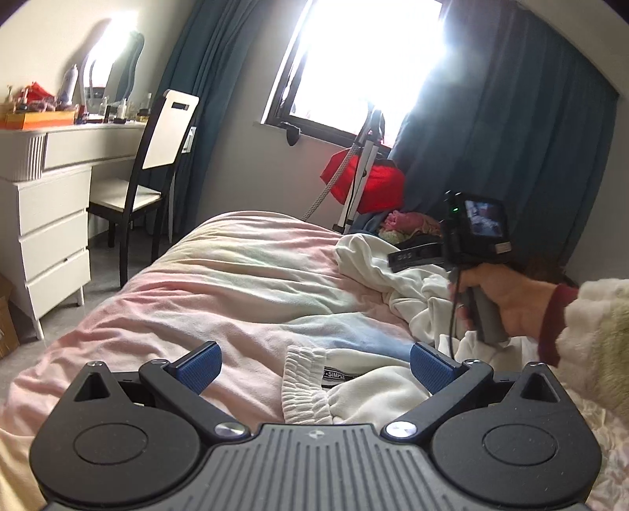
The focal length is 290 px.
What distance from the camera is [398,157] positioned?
5.036ft

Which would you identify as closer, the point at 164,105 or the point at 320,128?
the point at 164,105

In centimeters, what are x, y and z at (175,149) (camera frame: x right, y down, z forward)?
(-70.4, -61.7, 123.4)

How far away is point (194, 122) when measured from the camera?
5.036 ft

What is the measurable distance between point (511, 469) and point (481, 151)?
1.885 meters

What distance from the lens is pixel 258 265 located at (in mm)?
466

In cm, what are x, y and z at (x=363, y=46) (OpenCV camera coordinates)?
(29.5, -147.5, 145.5)

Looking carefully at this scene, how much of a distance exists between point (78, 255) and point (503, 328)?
1.352 m

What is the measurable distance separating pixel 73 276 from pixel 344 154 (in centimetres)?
136.2

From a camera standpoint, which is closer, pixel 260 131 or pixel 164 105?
pixel 164 105

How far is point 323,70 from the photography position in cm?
157.3

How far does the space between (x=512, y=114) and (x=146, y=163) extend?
2035mm

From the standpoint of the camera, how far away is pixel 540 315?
24.6 cm

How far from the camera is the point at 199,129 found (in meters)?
1.580

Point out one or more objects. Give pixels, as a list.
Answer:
- crumpled white garment [397, 275]
- white dresser [51, 220]

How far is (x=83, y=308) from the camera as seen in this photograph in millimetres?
1010

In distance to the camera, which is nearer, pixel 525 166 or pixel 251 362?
pixel 251 362

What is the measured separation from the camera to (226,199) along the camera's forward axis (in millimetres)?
1829
